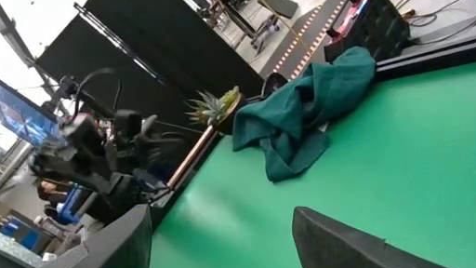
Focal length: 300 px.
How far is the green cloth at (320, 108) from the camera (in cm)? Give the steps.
Physical size ≈ 20.0 cm
Edge pixels: (260, 147), (373, 75)
Size in pixels = √((373 − 260)² + (147 − 75)²) = 134 px
Distance = focal length × physical size / size in pixels = 300 × 20.0 / 134 = 44.8 cm
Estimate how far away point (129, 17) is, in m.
2.29
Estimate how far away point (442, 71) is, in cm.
33.6
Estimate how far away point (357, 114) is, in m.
0.41
